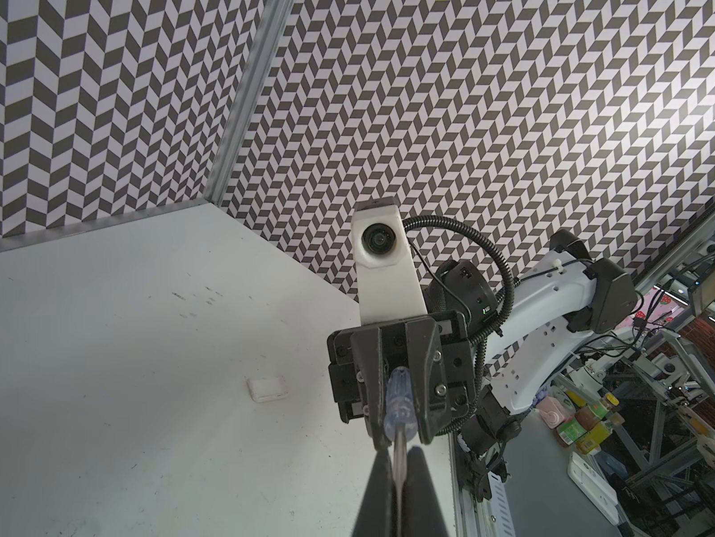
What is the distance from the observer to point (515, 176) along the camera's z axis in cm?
64.7

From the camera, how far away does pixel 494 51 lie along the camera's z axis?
587 mm

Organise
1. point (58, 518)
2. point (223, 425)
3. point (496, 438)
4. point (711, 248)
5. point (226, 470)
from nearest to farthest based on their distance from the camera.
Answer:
point (58, 518) < point (226, 470) < point (223, 425) < point (496, 438) < point (711, 248)

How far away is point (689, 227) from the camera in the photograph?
1.966 feet

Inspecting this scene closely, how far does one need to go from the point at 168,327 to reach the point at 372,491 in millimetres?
456

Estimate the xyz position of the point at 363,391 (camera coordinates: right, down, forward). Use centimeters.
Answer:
(0.5, 7.6, 19.3)

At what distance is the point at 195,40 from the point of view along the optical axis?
542mm

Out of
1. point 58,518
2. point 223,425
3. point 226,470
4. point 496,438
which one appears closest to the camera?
point 58,518

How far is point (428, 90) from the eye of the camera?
635 mm

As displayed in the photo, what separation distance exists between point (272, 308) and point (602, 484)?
3.054ft

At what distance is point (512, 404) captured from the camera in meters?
0.486

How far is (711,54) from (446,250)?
571 millimetres

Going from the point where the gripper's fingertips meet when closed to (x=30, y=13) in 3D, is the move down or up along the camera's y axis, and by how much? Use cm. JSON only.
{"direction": "up", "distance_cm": 29.3}

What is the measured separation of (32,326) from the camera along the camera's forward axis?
362mm

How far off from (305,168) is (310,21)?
0.854ft

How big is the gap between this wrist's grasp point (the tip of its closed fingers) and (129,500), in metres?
0.321

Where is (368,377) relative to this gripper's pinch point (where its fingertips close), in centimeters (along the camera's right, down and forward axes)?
(-0.2, 0.2, 8.1)

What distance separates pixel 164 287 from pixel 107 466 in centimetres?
25.3

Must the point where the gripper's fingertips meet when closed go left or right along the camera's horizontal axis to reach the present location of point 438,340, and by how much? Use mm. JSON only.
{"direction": "right", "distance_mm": 46}

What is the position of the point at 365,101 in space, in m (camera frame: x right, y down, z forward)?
(0.023, -0.330, 0.670)

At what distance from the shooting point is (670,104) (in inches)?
21.42

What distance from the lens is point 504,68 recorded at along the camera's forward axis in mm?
591

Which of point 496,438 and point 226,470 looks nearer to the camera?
point 226,470

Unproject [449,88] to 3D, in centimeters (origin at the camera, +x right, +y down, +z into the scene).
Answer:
(19.3, -34.2, 62.5)

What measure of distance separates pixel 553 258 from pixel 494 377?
0.237m

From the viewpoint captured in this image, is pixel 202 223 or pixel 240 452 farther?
pixel 202 223
